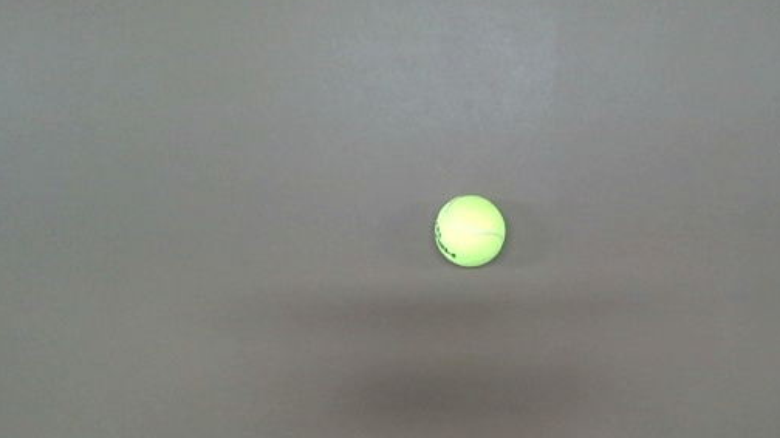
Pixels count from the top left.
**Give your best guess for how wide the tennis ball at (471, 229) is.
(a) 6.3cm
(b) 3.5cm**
a

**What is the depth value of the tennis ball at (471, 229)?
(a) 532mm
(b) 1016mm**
a

